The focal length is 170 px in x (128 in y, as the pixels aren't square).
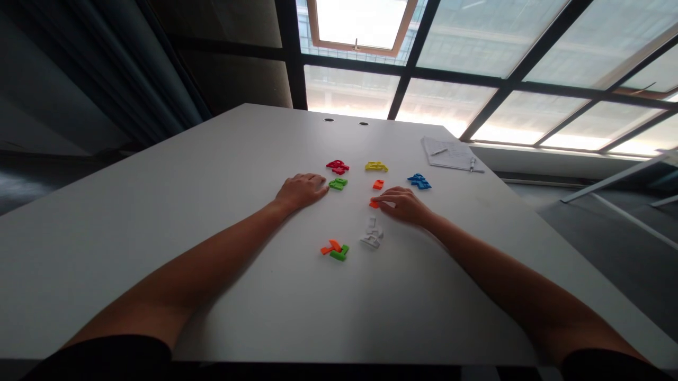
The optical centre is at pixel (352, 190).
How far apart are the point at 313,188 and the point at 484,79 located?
183.3cm

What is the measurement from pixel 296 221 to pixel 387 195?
22.5 cm

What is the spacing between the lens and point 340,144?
0.91 meters

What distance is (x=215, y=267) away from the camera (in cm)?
26.9

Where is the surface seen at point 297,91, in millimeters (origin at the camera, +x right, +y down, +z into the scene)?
(-440, -1045, 1317)

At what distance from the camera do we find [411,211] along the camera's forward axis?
0.36 m

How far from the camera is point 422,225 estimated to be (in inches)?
14.00

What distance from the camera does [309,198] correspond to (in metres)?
0.40

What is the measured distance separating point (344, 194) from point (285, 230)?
0.19 meters

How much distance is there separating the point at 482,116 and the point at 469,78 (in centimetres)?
49.4

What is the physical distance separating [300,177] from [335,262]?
284mm

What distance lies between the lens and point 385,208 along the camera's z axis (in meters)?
0.41

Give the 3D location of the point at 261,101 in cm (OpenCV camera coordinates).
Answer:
(-76.2, -99.2, 138.7)

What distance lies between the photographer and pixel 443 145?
79.8cm

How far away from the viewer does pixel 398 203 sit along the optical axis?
381 millimetres

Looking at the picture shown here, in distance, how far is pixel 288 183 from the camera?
0.42 m

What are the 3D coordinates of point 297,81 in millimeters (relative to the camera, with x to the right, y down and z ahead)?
(-414, -1089, 1246)
